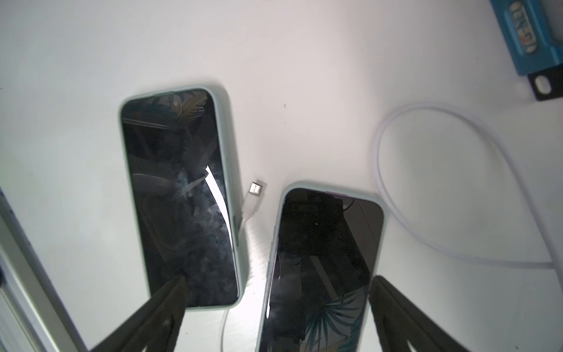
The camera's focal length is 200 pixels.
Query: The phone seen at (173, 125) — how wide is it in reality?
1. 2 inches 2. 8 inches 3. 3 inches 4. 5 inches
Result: 3
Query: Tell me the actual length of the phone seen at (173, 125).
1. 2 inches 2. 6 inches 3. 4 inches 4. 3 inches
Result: 2
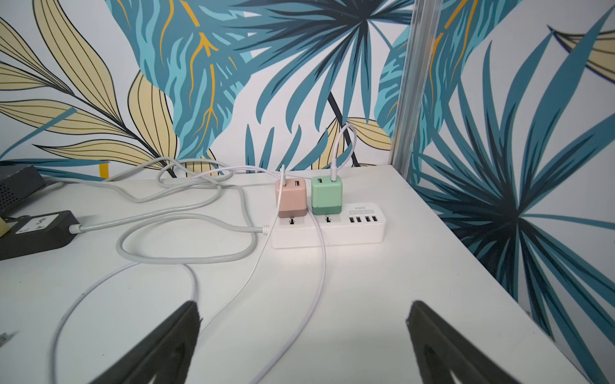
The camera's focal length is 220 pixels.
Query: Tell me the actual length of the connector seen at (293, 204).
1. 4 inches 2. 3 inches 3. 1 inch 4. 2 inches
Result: 4
